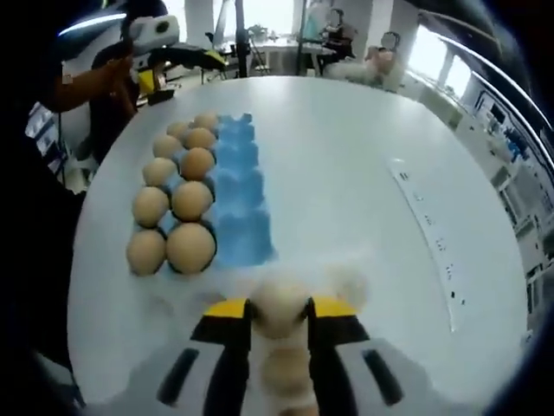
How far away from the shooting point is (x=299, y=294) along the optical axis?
103 mm

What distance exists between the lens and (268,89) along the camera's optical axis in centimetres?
40.0

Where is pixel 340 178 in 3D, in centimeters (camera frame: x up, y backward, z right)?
(4.8, -23.1, 8.2)

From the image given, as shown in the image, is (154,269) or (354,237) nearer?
(154,269)

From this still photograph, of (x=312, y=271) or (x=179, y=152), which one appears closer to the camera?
(x=312, y=271)

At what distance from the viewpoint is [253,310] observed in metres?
0.099

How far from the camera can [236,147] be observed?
0.218 meters

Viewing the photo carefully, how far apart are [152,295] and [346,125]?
397 millimetres

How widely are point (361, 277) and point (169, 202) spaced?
0.192 m

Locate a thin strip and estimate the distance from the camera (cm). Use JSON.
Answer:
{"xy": [431, 237], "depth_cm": 18.8}

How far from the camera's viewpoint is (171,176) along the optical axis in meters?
0.171

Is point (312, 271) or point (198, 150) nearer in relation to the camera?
point (312, 271)

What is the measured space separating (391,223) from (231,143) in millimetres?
231

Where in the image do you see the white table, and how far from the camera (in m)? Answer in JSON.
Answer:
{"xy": [346, 146], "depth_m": 0.271}

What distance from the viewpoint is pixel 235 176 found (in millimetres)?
189

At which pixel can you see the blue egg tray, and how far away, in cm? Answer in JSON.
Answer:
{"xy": [238, 187], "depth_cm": 18.4}

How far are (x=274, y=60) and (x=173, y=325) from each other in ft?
9.241

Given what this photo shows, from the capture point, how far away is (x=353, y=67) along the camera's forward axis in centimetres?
133.6

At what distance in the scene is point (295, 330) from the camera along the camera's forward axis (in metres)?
0.100

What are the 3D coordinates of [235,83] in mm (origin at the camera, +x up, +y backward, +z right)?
(396, -439, -135)
